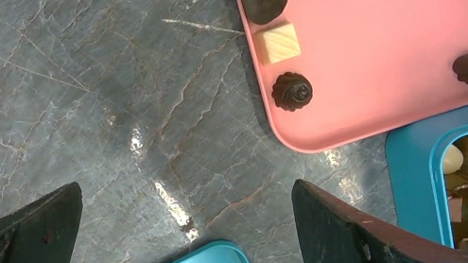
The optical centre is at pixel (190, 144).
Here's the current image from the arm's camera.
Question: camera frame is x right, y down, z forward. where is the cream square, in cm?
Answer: 6.1, -7.2, 26.1

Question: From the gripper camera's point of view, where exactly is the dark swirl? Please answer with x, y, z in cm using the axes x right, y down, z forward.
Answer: 7.3, -3.9, 26.7

